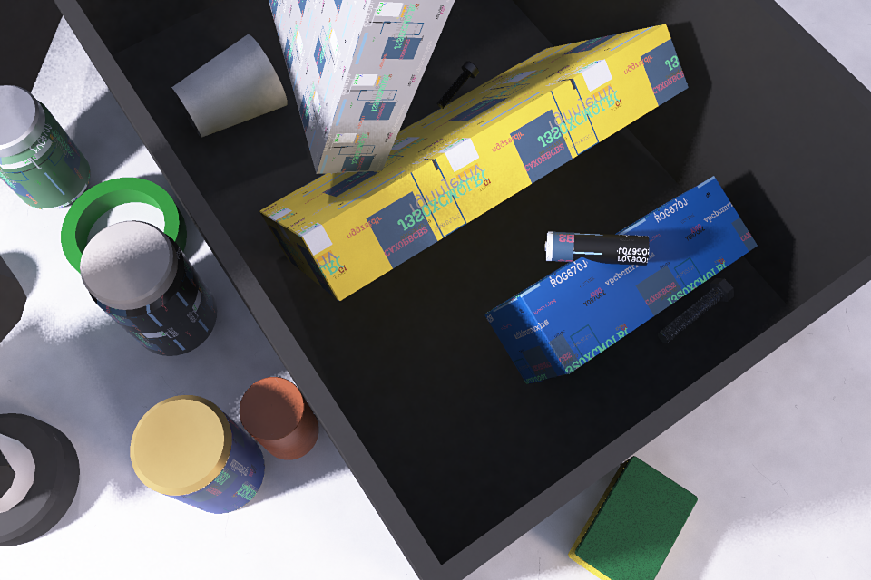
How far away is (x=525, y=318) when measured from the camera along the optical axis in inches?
21.02

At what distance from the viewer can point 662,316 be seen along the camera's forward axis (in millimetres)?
669

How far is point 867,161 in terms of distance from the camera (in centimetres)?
51.4

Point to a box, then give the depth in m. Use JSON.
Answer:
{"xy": [620, 293], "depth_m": 0.546}

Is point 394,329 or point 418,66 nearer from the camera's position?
point 418,66

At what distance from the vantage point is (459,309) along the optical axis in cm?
66.9

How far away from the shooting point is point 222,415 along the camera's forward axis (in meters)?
0.516

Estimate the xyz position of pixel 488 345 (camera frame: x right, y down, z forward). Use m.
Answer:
(0.045, 0.047, 0.658)

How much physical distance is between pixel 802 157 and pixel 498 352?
10.87 inches

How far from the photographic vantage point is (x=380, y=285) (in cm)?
67.7

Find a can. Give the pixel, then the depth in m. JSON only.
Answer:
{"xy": [197, 455], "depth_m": 0.503}

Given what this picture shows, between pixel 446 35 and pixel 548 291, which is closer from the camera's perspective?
pixel 548 291

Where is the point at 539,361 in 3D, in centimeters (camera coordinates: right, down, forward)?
(7.3, 5.0, 54.9)

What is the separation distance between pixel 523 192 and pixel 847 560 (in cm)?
39.8

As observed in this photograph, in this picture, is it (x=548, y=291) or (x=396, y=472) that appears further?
(x=396, y=472)

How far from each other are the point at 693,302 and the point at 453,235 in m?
0.218

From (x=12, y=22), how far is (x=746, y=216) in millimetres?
900

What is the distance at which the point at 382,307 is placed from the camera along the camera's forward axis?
26.35 inches

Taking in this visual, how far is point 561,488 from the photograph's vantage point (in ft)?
1.319
